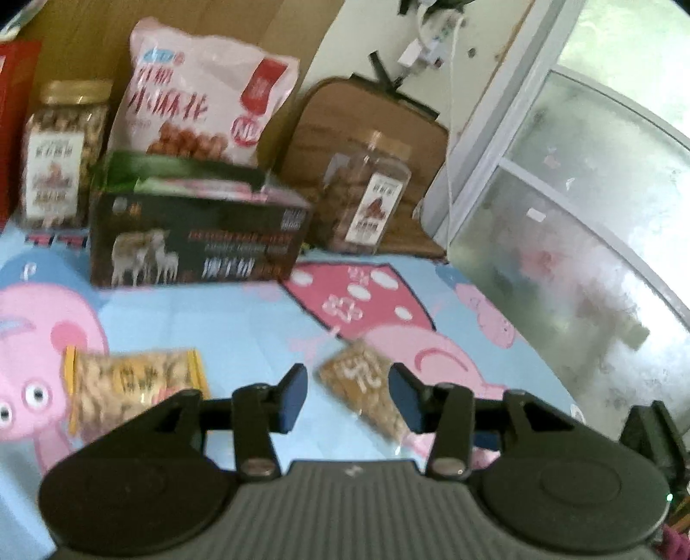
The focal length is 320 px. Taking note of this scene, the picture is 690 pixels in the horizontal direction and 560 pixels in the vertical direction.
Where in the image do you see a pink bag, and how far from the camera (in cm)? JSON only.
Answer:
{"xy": [202, 94], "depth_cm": 28.2}

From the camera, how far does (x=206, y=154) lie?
315 millimetres

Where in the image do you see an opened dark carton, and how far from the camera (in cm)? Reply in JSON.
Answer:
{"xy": [199, 232], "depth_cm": 23.5}

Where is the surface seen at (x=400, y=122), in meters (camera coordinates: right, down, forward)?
(0.086, -0.316, 0.523)

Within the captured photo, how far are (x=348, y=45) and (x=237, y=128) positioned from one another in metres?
0.24

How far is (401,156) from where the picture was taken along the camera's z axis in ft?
1.29

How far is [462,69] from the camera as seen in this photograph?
1.711 feet

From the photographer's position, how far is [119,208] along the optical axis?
17.9 cm

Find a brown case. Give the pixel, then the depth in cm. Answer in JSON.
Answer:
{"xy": [345, 116], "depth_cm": 45.9}

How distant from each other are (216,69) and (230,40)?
0.196 feet

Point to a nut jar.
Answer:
(64, 150)

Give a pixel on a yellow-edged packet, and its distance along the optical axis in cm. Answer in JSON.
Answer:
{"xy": [129, 383], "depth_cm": 14.2}

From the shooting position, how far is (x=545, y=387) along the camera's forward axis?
1.311 ft

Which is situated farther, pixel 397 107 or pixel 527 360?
pixel 397 107

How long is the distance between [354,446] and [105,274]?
0.23 meters

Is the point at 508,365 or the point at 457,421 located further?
the point at 508,365

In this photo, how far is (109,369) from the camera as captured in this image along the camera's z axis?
14.0 cm

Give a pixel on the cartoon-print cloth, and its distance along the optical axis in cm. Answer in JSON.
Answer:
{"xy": [242, 327], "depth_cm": 24.9}

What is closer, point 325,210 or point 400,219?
point 325,210

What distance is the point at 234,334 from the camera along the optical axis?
239 millimetres

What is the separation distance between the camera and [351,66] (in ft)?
1.36

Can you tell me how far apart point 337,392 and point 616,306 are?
549 mm

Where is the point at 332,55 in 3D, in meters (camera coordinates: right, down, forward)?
(-0.032, -0.366, 0.388)
